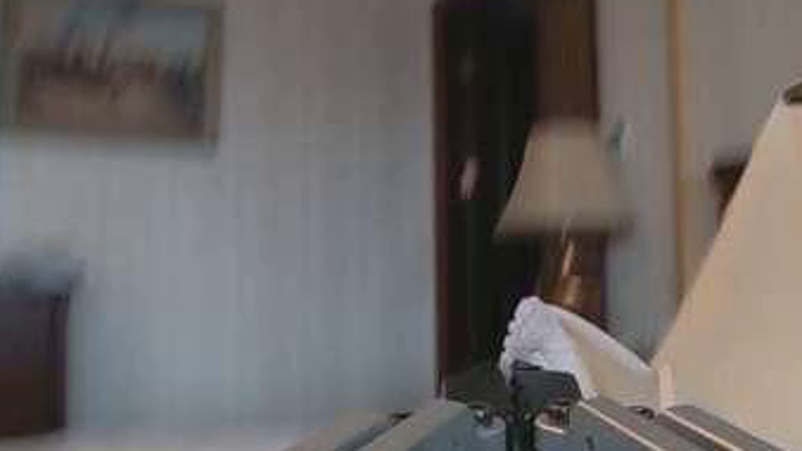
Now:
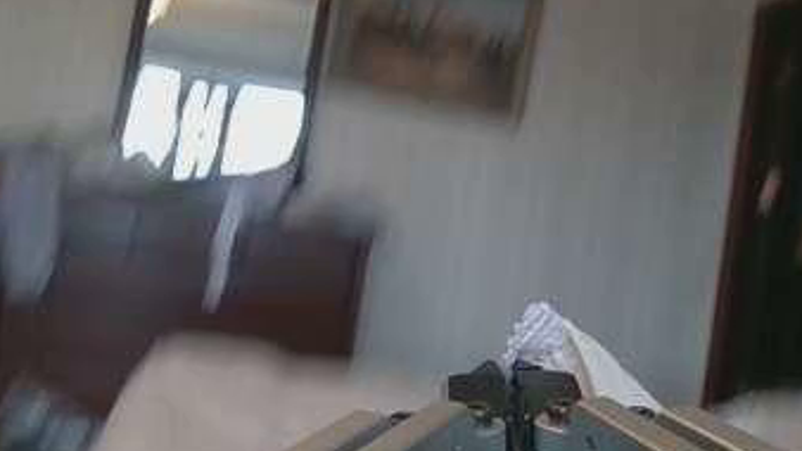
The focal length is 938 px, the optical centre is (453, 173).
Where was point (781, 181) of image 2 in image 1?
[479, 168]
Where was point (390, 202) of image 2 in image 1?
[85, 250]
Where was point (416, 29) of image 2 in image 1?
[90, 63]
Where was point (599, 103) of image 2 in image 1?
[294, 116]
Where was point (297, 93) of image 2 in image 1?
out of view
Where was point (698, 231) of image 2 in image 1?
[409, 228]
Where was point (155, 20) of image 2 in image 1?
out of view
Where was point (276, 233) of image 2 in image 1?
out of view
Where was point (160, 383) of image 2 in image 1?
out of view
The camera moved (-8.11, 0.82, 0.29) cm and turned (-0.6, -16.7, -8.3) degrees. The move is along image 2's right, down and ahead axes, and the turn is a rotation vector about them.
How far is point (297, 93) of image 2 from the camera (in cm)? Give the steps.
Match in image 1: out of view, so can't triangulate
Depth by eye ≈ 358.8 cm
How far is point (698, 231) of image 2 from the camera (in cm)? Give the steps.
Match in image 1: (409, 228)
Lens distortion: small
Corrected for the turn = (409, 228) rotated by (0.6, 16.7, 8.3) degrees = (679, 233)
Disparity in x = 679 - 698 = -19 px
Pixels from centre = 679 - 453 = 226 px
Depth = (focal length · move right - pixels from centre · move ahead) / disparity = (938 · (-8.11) - 226 · 0.29) / (-19) = (-7607.18 - 65.54) / (-19) = -7672.72 / (-19) = 403.8 cm
